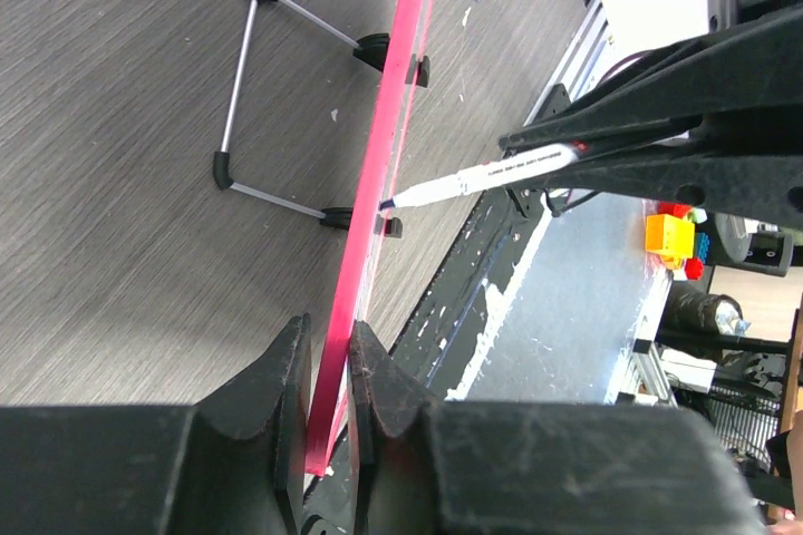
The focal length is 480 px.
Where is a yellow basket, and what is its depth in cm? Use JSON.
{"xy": [669, 231], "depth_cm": 86.9}
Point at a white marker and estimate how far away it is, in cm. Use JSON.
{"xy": [548, 158], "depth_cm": 19.1}
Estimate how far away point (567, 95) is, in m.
0.658
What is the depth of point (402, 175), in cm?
45.7
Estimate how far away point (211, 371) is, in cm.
33.7
